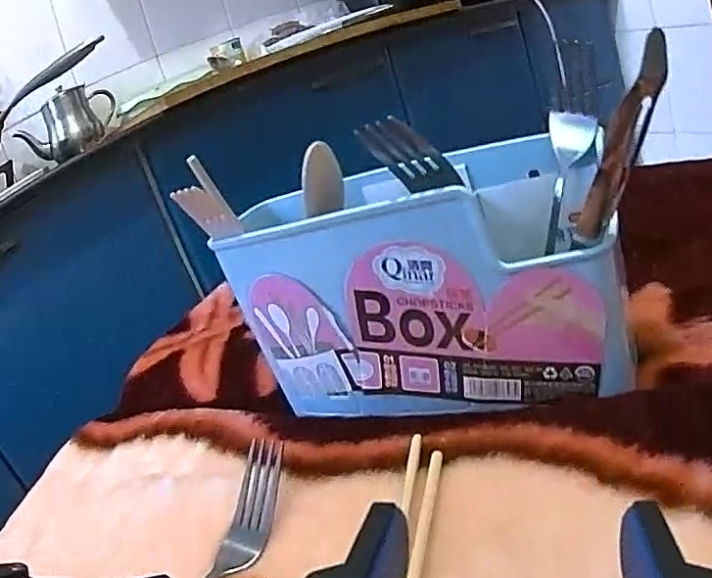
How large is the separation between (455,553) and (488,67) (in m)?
1.122

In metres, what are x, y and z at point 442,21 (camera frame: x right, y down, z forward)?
(0.137, -0.513, 1.060)

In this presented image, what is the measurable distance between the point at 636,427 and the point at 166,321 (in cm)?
74.2

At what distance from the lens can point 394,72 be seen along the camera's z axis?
1017 millimetres

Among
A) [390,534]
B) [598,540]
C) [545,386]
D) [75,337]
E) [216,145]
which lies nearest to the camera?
[390,534]

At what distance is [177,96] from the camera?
0.772m

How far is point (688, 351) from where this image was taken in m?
0.259

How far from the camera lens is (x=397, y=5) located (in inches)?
47.83

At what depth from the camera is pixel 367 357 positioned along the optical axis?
0.279 m

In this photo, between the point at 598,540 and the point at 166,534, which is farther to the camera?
the point at 166,534

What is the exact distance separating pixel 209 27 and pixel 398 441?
4.287ft

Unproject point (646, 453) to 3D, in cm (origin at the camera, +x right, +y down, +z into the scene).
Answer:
(10.7, 6.1, 19.8)

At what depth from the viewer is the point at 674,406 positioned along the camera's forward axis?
0.701ft

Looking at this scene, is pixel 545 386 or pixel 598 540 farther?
pixel 545 386

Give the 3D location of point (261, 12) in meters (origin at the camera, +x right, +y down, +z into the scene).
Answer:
(-0.267, -0.681, 1.375)

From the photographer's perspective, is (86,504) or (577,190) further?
(86,504)

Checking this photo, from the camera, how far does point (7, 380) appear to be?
713 millimetres

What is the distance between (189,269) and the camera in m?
0.860

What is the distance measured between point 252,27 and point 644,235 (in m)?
1.263

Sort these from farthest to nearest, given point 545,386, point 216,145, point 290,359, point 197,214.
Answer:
point 216,145, point 290,359, point 197,214, point 545,386

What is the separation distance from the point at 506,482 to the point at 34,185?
71.1 cm

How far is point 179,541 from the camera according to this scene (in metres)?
0.263

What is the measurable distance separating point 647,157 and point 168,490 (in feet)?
5.206
